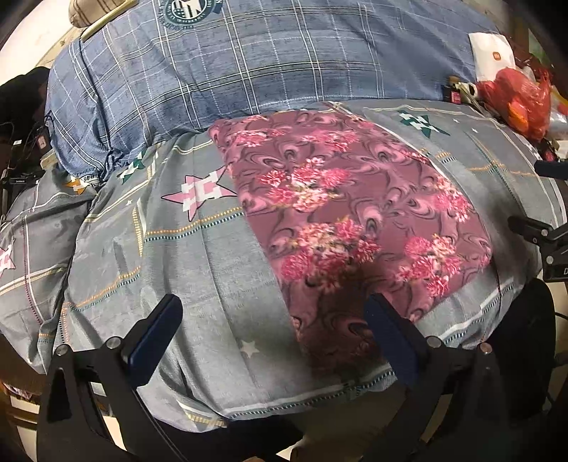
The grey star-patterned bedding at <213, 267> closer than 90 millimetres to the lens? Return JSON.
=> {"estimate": false}
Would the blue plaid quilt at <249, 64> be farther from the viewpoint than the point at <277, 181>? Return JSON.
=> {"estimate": true}
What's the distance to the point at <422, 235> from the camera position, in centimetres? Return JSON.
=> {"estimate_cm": 14.9}
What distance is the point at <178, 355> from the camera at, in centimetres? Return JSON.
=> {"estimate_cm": 16.0}
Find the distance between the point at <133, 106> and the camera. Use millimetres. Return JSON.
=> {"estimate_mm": 340}
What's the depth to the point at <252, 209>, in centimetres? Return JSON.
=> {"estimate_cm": 18.3}
